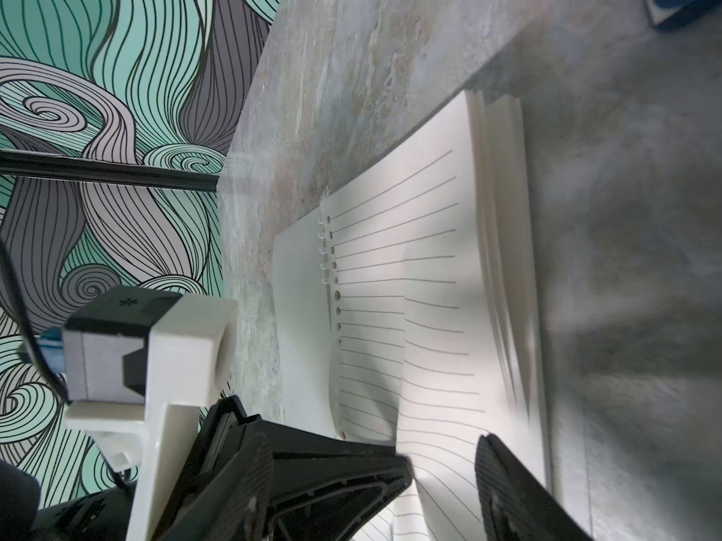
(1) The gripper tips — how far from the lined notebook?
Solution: About 0.09 m
